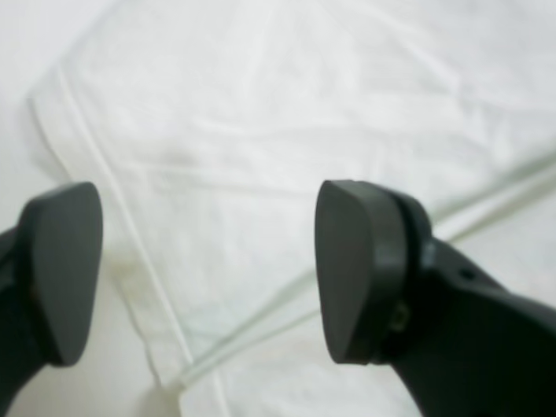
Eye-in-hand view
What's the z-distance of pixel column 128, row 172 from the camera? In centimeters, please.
20.8 centimeters
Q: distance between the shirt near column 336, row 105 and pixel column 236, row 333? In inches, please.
4.5 inches
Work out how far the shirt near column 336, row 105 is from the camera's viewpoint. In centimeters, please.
19.2 centimeters
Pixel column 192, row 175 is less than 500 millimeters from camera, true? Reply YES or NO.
YES
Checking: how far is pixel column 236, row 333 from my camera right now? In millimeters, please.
200 millimeters
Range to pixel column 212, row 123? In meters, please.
0.201 meters
